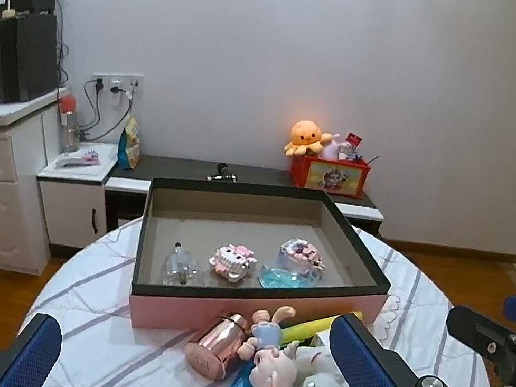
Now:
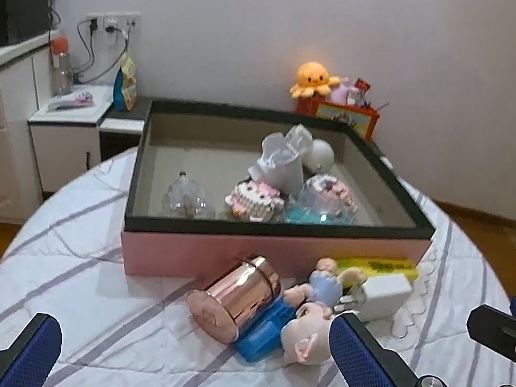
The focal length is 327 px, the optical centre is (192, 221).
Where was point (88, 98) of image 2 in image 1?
[94, 157]
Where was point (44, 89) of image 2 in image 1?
[52, 145]
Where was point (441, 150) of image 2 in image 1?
[433, 195]
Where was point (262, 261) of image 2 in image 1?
[239, 317]
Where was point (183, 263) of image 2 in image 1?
[177, 318]
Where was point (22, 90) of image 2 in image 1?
[32, 146]
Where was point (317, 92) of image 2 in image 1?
[309, 149]
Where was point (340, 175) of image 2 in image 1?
[314, 237]
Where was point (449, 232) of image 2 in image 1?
[416, 283]
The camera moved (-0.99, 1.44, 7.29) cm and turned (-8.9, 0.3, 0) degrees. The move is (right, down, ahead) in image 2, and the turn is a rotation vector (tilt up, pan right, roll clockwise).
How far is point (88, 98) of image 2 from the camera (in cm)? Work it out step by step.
In image 1: (94, 157)
Lens distortion: too large to triangulate
Depth ≈ 114.6 cm
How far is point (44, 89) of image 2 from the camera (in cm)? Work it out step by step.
In image 1: (52, 145)
Lens distortion: too large to triangulate
Depth ≈ 118.1 cm
